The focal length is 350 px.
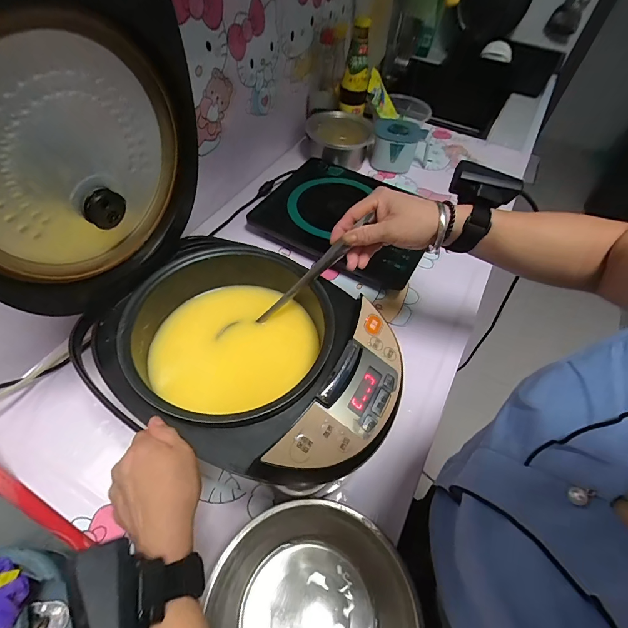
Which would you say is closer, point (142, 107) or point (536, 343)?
point (142, 107)

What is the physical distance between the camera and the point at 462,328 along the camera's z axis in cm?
62.1

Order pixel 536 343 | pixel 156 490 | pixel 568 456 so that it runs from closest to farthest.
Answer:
pixel 568 456, pixel 156 490, pixel 536 343

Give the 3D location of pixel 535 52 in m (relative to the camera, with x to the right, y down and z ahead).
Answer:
(0.997, -1.178, 1.590)

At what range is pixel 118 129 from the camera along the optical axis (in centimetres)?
34.3

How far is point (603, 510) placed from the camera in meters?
0.198

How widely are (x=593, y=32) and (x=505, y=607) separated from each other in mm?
1904

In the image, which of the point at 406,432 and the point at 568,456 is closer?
the point at 568,456

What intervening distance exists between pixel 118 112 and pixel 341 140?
0.603 metres

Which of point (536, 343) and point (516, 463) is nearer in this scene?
point (516, 463)

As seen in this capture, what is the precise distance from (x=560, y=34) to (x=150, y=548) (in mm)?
2162

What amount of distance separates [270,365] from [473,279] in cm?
44.0

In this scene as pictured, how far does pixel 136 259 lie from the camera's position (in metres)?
0.429

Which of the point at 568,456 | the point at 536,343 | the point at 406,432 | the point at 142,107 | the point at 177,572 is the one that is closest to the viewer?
the point at 568,456

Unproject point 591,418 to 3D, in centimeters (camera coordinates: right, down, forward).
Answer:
(17.5, 6.6, 22.3)

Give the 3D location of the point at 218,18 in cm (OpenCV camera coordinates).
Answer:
(-15.1, -46.9, 55.9)

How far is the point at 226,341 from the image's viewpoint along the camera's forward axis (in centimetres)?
46.7

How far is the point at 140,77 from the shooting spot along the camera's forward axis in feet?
1.098

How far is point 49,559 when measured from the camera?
0.504 metres

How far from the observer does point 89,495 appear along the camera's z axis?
0.440 metres

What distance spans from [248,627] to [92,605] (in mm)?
245

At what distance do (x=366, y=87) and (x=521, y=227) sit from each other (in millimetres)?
688

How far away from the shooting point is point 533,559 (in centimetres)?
18.9
